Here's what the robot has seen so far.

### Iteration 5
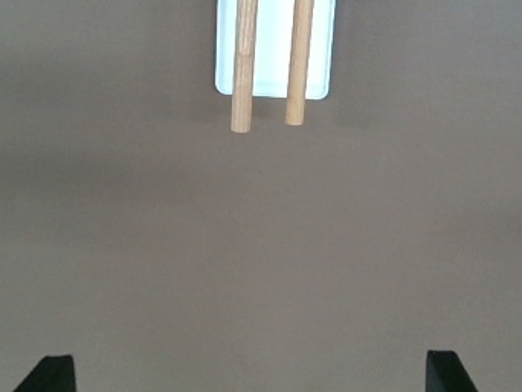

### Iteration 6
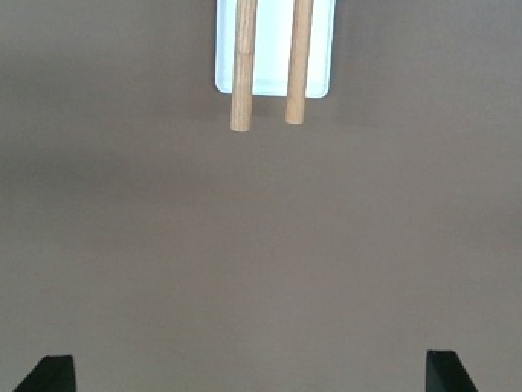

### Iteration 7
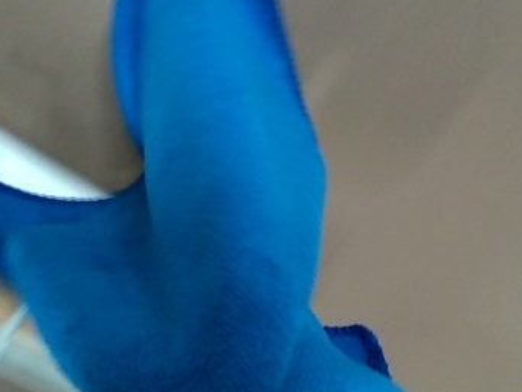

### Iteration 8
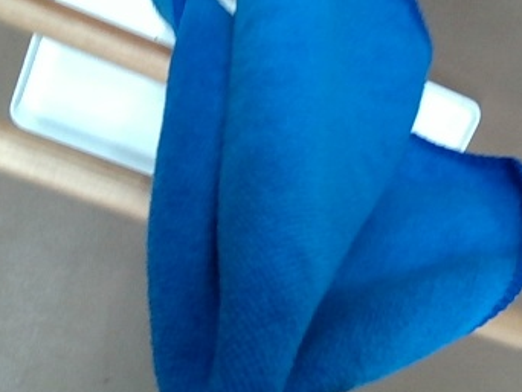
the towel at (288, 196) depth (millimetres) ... 121
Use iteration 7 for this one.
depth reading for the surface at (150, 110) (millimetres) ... 219
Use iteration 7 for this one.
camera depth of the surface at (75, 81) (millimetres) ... 314
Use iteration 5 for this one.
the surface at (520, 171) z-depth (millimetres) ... 578
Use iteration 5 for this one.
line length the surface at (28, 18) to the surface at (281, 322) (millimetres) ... 395
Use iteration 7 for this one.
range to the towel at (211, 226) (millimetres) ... 151
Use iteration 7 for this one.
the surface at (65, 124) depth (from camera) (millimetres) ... 318
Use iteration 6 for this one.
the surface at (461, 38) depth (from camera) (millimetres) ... 530
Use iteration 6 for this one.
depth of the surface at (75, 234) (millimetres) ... 615
